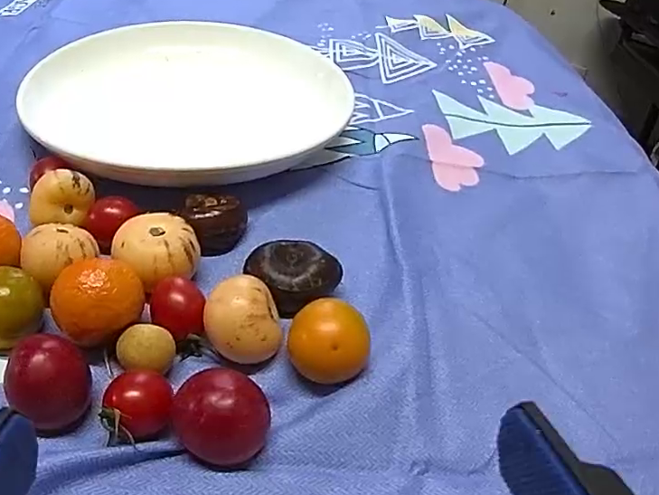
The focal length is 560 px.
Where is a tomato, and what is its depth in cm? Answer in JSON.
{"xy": [218, 414], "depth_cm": 20.7}
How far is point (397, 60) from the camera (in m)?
0.542
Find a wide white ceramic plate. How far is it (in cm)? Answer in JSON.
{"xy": [173, 103], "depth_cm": 43.2}
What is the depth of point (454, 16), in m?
0.644
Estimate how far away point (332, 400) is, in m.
0.243
